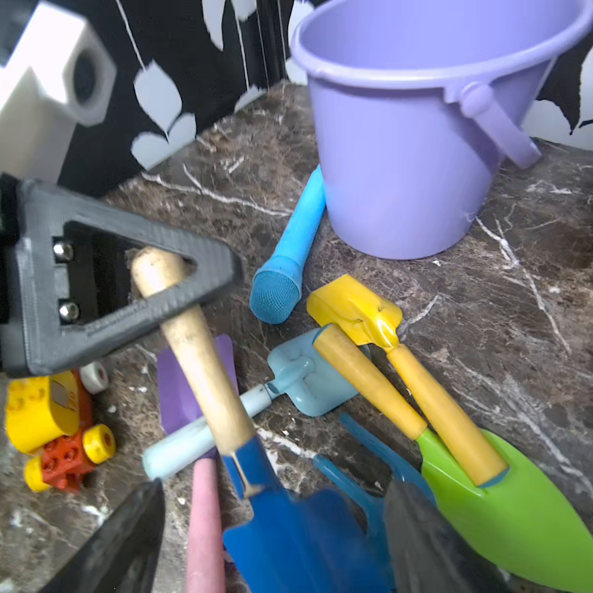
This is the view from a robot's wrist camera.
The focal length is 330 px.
### Is the toy car at (53, 426) still farther away than 50 mm along the line the tool tip is pointing? Return a boolean.
True

### Find the left/right offset of the yellow scoop at (356, 307) relative to the tips of the gripper.
About 75 mm to the right.

### Quick one: gripper-relative move to the blue spade at (294, 533), all three components?
It's 9 mm to the right, 47 mm down and 18 mm forward.

### The toy car at (53, 426): left or right of the hand?
Left, that's it.

